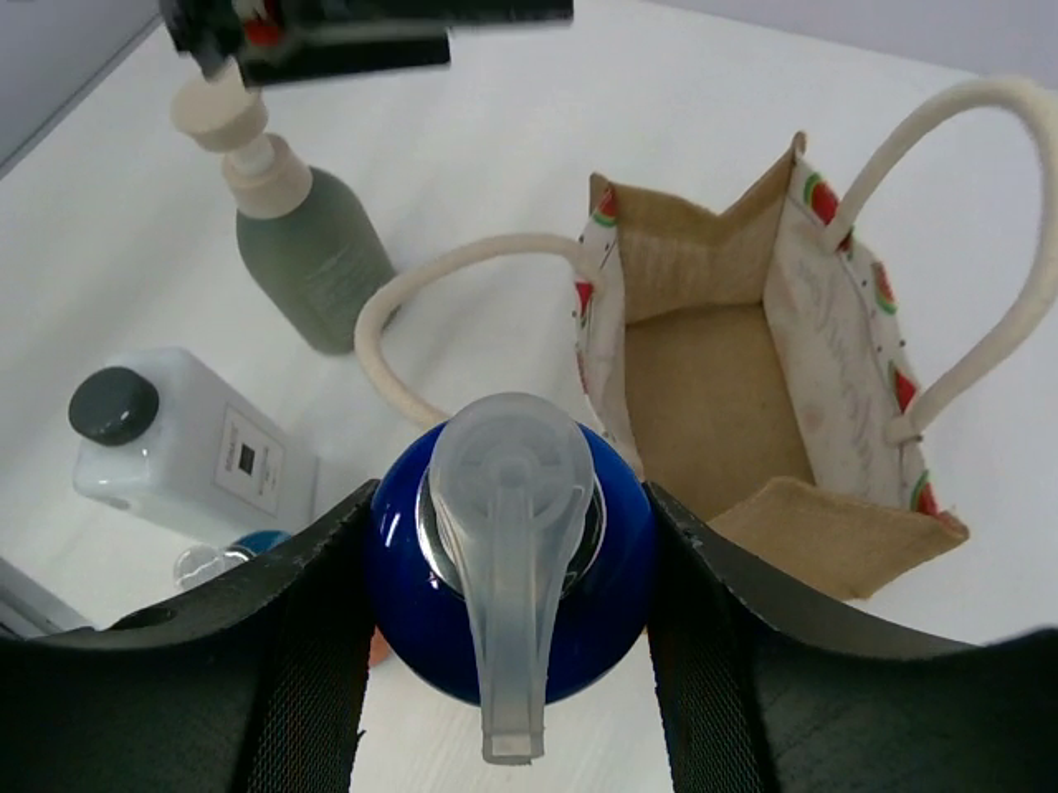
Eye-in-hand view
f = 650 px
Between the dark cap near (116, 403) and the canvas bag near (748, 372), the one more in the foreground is the dark cap.
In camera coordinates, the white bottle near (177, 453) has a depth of 30.2 centimeters.
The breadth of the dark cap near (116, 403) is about 3.5 centimeters.
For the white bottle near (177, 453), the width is 7.9 centimeters.
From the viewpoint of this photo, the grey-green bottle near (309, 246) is 39.6 centimeters away.
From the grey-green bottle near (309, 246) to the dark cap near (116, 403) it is 15.3 centimeters.
